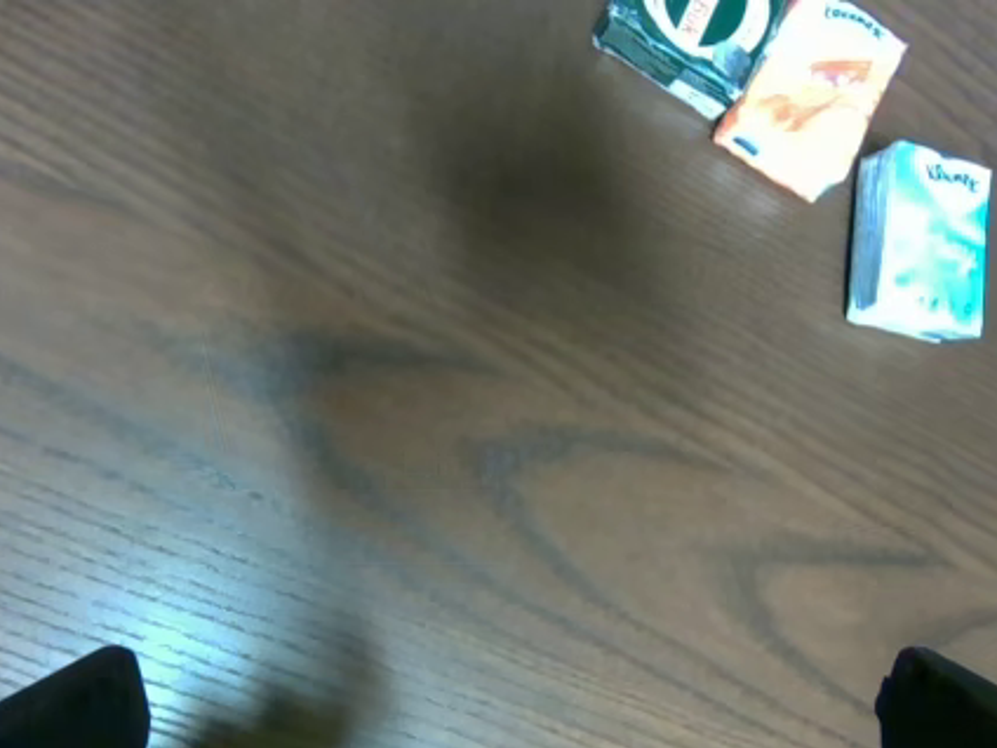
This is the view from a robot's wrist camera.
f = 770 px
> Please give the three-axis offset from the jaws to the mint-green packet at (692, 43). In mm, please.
72 mm right; 76 mm up; 254 mm forward.
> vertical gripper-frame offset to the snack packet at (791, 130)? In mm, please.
45 mm up.
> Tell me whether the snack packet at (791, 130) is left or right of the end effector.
Right.
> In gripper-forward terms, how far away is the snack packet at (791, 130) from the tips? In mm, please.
Roughly 252 mm.
